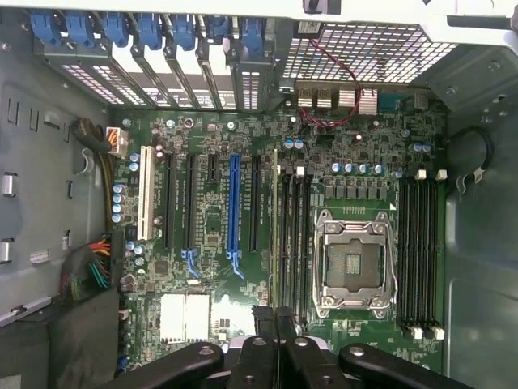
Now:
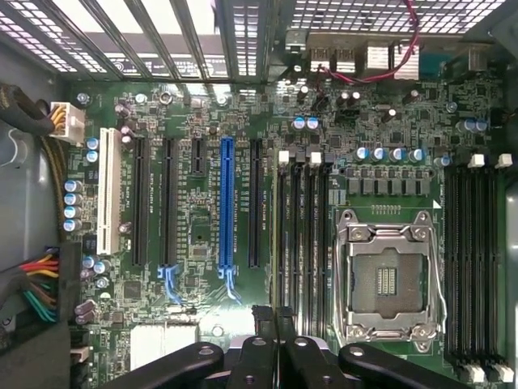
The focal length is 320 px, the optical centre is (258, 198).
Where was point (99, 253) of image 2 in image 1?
[139, 239]
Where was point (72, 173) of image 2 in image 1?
[117, 179]
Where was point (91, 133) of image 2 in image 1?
[132, 148]
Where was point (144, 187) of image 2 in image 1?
[172, 190]
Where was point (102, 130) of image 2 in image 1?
[142, 147]
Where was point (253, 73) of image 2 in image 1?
[255, 107]
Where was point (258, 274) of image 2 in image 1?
[256, 257]
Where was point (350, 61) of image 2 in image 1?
[327, 99]
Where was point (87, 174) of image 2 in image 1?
[130, 180]
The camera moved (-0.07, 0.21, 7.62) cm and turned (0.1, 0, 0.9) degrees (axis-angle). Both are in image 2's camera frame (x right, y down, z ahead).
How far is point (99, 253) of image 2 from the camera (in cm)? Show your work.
In image 1: (139, 239)
Lens distortion: small
Corrected for the turn = (139, 239) rotated by (-0.1, 0, -0.9) degrees = (140, 241)
Disparity in x = 140 - 99 = 41 px
Pixels from centre = 140 - 258 = -118 px
Depth = (focal length × move right - pixels from centre × move ahead) / disparity = (320 × (-0.07) - (-118) × 7.62) / 41 = (-22.4 - (-899.16)) / 41 = 876.76 / 41 = 21.4 cm
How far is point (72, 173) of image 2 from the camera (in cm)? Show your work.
In image 1: (117, 179)
Lens distortion: small
Corrected for the turn = (117, 179) rotated by (-0.1, 0, -0.9) degrees = (117, 182)
Disparity in x = 117 - 72 = 45 px
Pixels from centre = 117 - 258 = -141 px
Depth = (focal length × move right - pixels from centre × move ahead) / disparity = (320 × (-0.07) - (-141) × 7.62) / 45 = (-22.4 - (-1074.42)) / 45 = 1052.02 / 45 = 23.4 cm
